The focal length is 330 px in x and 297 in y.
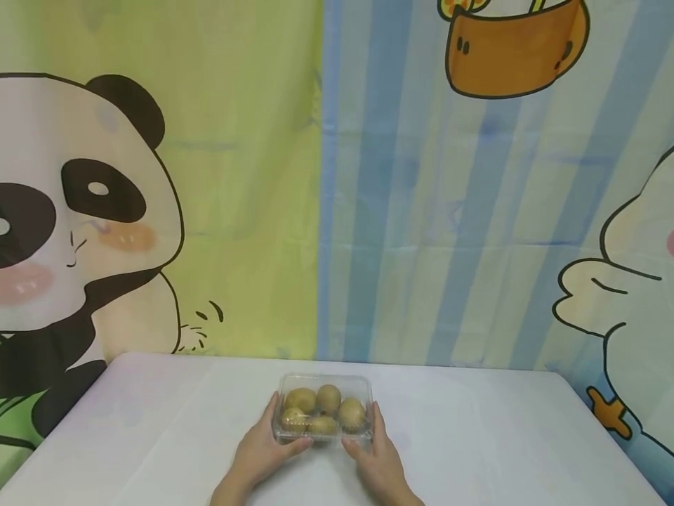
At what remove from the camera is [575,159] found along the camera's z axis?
0.560 metres

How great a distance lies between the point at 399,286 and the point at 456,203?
0.657 feet

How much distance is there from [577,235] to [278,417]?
647 mm

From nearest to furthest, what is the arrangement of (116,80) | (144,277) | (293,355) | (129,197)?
(116,80), (129,197), (144,277), (293,355)

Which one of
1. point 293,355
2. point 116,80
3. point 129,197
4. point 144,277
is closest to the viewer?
point 116,80

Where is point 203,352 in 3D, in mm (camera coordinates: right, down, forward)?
(-302, 250, 732)

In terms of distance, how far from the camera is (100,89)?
0.491 meters

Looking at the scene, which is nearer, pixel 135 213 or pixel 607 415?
pixel 135 213

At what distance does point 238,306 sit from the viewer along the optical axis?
0.674 meters

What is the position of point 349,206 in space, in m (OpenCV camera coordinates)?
(0.021, -0.087, 0.561)

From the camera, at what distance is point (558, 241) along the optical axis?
0.628 m

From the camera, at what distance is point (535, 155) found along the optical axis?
562 millimetres

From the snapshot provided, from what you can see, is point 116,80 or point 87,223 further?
point 87,223

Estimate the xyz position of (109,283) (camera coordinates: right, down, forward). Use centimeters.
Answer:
(-44.6, 6.6, 62.9)

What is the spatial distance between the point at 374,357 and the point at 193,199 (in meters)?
0.520

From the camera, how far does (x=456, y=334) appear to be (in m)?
0.715

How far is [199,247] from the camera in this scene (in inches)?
23.82

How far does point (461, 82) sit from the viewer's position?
477 millimetres

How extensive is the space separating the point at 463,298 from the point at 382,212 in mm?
270

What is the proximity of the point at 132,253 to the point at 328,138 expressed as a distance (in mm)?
437

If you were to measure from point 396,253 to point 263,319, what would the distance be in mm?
319

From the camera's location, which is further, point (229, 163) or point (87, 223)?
point (87, 223)

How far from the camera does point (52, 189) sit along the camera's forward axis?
46.9 centimetres
